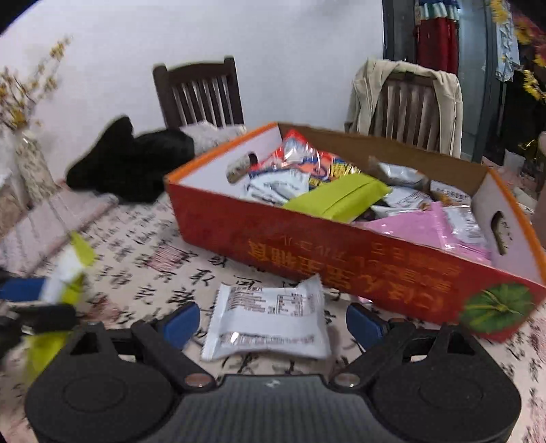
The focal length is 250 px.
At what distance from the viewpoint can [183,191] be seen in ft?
0.647

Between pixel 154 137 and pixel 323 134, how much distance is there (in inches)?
11.95

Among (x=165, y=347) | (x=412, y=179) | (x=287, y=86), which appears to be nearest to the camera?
(x=165, y=347)

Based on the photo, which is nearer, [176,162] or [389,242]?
[389,242]

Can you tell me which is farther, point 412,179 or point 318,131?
point 318,131

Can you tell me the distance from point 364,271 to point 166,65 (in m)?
0.900

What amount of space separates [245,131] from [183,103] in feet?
1.229

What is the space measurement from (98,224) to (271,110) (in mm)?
1271

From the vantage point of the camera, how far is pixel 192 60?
2.374 feet

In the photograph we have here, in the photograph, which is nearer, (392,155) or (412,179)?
(412,179)

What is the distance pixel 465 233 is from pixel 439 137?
0.940 meters

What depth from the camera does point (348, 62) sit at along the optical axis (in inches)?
48.85

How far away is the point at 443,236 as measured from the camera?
163mm

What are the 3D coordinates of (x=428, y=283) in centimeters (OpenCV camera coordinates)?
(9.8, 2.4, 13.9)

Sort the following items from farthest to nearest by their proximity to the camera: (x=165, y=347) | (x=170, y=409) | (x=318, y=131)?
1. (x=318, y=131)
2. (x=165, y=347)
3. (x=170, y=409)

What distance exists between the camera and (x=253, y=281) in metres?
0.206

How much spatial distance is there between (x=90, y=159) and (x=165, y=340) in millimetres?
465

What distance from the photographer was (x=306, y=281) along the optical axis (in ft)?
0.589

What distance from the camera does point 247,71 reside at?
1.008 metres

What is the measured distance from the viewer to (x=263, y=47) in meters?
1.027

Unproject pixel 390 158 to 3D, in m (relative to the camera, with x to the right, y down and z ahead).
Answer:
(0.155, -0.116, 0.298)

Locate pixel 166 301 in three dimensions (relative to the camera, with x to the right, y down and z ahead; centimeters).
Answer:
(-8.8, 4.6, 19.2)

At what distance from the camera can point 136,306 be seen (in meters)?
0.188
